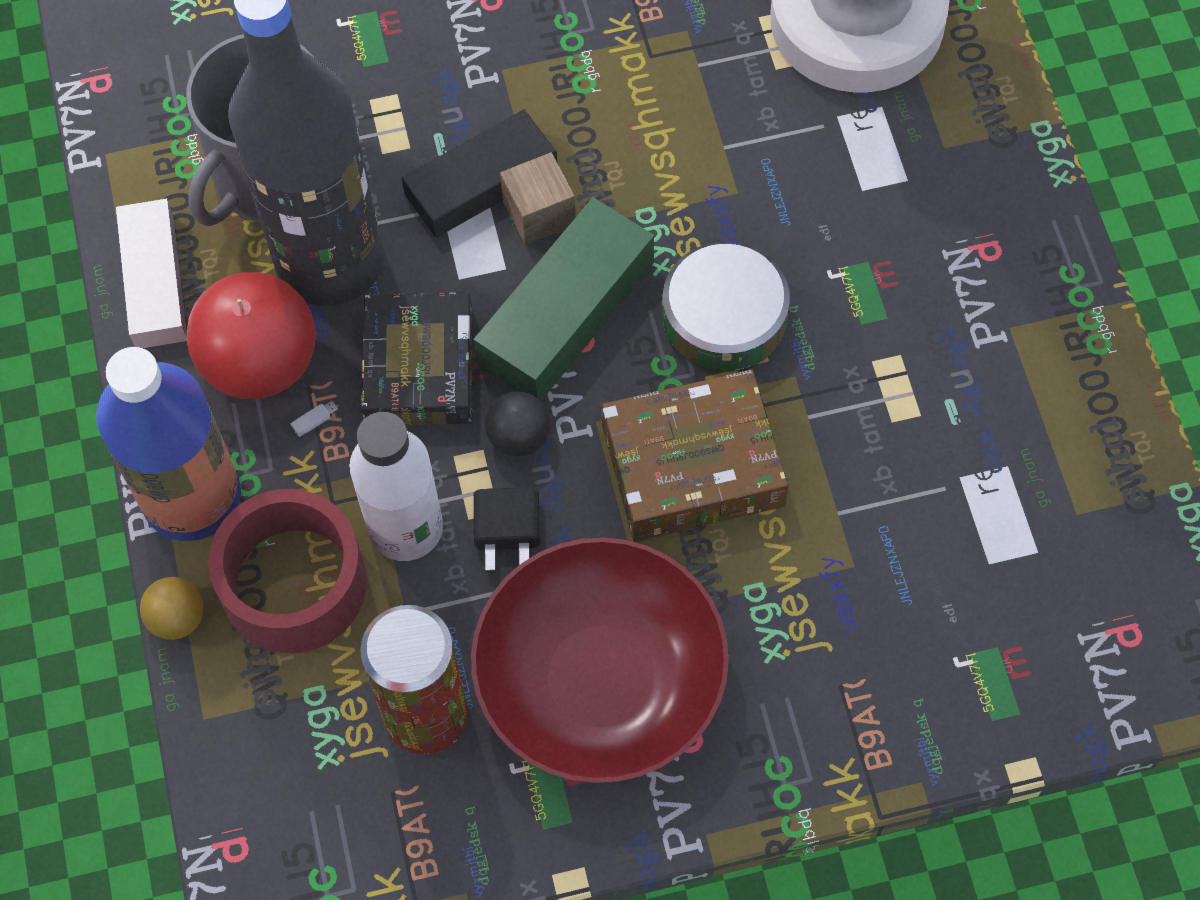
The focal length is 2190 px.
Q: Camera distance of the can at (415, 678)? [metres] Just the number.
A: 1.25
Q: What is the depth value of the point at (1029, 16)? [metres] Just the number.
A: 2.33
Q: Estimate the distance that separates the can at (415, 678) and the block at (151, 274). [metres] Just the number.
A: 0.40
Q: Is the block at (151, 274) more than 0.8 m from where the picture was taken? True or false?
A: true
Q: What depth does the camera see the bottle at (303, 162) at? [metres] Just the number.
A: 1.34
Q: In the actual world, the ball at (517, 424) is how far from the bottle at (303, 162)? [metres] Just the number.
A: 0.22
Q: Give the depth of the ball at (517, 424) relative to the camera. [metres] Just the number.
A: 1.42
